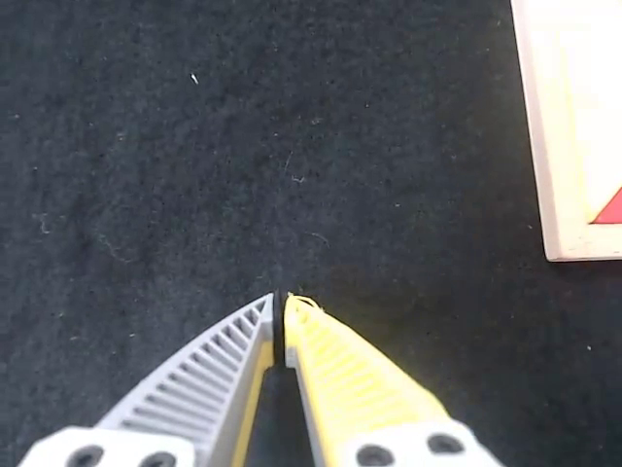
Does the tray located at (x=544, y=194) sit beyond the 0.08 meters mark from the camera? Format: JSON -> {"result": true}
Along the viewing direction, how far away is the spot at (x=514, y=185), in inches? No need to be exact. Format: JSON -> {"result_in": 6}
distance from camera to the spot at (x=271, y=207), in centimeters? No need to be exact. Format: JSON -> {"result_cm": 15}
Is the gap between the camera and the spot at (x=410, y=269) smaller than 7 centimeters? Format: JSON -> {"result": false}
